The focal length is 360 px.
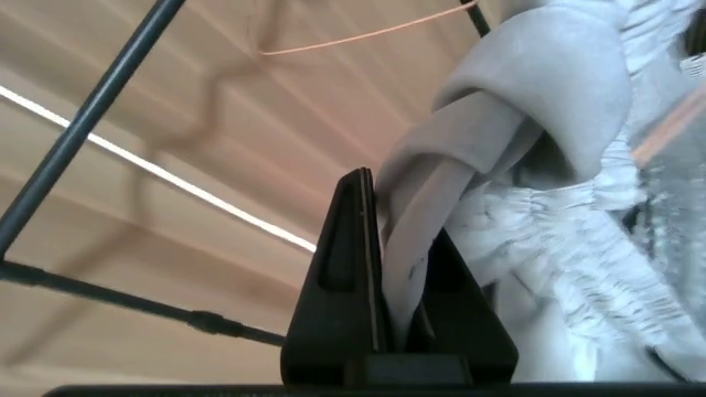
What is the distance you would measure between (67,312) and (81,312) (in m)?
0.019

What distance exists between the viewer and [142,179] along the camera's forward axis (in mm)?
596

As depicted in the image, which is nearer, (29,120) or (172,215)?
(29,120)

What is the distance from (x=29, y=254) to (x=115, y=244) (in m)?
0.117

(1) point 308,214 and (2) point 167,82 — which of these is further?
(1) point 308,214

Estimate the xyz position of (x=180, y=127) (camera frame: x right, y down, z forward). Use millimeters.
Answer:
(-296, -117, 632)

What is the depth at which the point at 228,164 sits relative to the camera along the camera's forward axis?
27.55 inches

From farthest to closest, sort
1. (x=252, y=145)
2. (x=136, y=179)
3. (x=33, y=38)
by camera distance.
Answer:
1. (x=252, y=145)
2. (x=136, y=179)
3. (x=33, y=38)

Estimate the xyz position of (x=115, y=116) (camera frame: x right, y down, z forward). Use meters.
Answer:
(-0.356, -0.118, 0.547)

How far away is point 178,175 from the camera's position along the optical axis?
625mm

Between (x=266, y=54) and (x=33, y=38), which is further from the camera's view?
(x=266, y=54)

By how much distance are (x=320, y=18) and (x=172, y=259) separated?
55.9 centimetres

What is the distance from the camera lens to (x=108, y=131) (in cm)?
54.0

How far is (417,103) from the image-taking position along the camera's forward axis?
3.083 ft

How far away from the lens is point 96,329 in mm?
659

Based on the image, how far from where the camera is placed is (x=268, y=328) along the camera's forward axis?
885 millimetres

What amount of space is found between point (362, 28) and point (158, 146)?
474 mm

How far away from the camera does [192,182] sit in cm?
64.3

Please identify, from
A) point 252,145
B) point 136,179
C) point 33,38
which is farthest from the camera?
point 252,145

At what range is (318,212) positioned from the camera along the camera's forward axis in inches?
34.62

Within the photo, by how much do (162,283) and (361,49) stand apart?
63.0 cm

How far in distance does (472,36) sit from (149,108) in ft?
2.655

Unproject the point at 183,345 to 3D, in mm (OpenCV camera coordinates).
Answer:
(-361, 333, 781)
